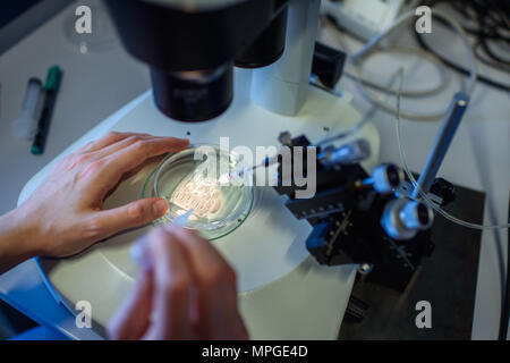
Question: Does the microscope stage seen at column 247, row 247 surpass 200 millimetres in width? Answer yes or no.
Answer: yes

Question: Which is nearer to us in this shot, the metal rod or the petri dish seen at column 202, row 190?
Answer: the metal rod

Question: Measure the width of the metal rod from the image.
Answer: 12 millimetres

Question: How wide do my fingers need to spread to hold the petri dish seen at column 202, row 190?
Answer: 103 millimetres

